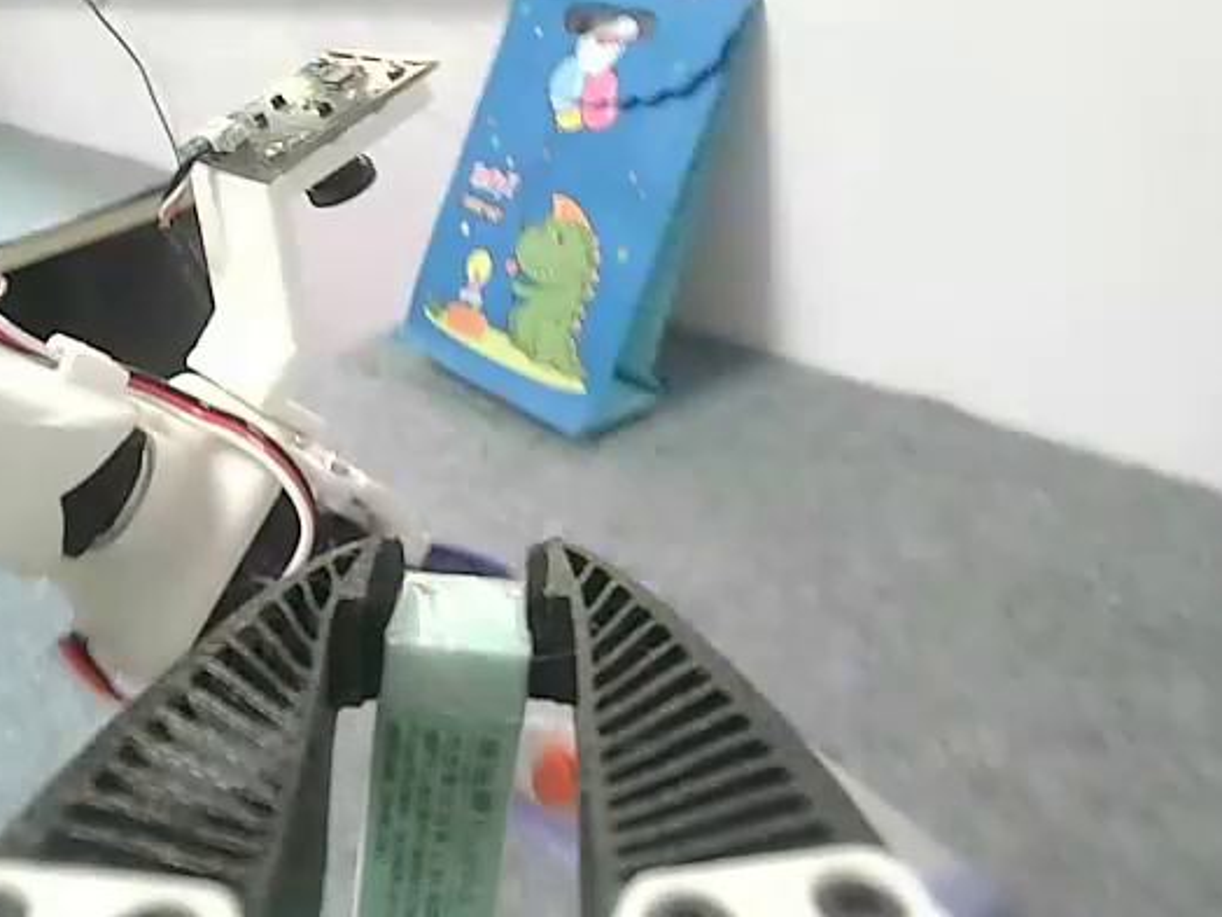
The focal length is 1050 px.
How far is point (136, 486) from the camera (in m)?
0.197
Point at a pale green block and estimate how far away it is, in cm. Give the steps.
Position in the image: (444, 729)
Endpoints: (374, 740), (515, 758)
Apparent size = sqrt((515 - 374)^2 + (758 - 740)^2) = 142 px
Actual size: about 1.5 cm
Distance = focal length * actual size / apparent size = 1050 * 1.5 / 142 = 11.1 cm
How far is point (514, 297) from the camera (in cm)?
64.6
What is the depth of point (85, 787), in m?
0.080
